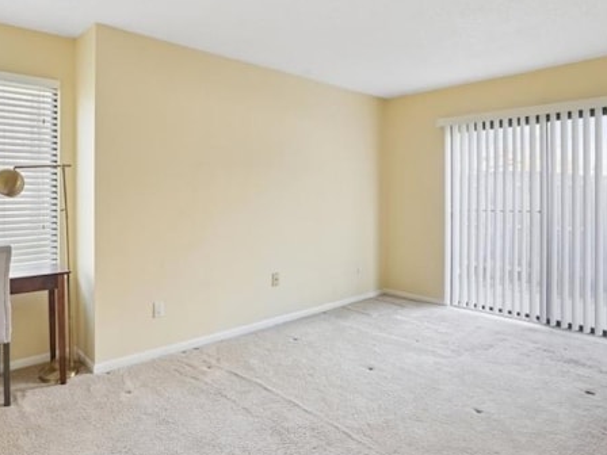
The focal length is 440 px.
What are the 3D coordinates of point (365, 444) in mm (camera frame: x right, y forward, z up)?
(303, 2290, -1107)

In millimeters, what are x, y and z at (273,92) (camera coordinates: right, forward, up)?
(-305, 4176, 1301)

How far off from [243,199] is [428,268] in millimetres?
2536

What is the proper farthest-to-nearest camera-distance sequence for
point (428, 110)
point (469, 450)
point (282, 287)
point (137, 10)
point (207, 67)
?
point (428, 110), point (282, 287), point (207, 67), point (137, 10), point (469, 450)

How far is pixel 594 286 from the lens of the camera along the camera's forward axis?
166 inches

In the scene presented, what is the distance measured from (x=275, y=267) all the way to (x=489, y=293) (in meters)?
2.30

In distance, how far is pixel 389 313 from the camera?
4794 mm

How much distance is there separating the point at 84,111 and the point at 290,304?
2.63 metres

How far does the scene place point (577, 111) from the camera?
165 inches

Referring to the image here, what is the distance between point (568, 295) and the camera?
14.3 ft

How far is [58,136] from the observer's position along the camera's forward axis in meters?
3.13

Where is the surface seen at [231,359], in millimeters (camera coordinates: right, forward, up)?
(-569, 3338, -1019)

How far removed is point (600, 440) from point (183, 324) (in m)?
2.73

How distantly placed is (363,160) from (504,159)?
1478mm

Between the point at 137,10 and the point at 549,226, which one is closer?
the point at 137,10

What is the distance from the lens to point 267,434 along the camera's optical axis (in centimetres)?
234

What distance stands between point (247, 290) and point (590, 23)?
3.30m

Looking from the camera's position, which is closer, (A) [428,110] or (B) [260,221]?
(B) [260,221]

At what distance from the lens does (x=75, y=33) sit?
306cm

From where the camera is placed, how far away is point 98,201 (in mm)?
2953

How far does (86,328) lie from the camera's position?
3110 mm

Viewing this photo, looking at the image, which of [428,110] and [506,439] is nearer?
[506,439]

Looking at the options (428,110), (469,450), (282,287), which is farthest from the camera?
(428,110)
